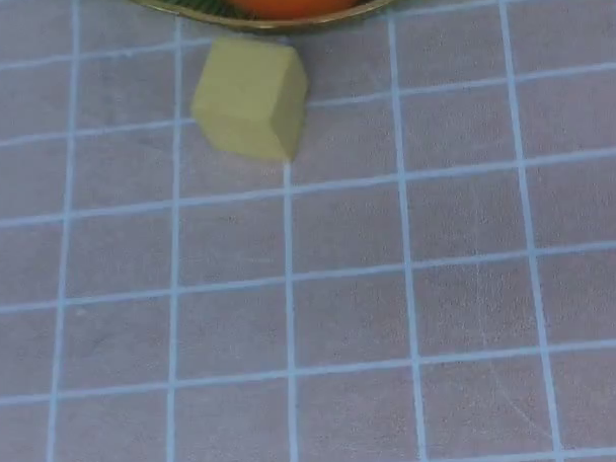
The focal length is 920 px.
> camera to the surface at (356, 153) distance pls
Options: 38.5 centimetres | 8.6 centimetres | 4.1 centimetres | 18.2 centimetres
38.5 centimetres
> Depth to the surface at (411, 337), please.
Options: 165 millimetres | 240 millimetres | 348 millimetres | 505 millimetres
348 millimetres
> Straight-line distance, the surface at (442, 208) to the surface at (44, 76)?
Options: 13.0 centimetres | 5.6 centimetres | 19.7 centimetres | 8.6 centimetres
19.7 centimetres
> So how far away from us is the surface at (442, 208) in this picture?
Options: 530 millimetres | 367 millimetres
367 millimetres
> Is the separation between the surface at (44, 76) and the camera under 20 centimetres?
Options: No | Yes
No
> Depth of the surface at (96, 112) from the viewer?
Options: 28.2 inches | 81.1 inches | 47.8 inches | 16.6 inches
16.6 inches
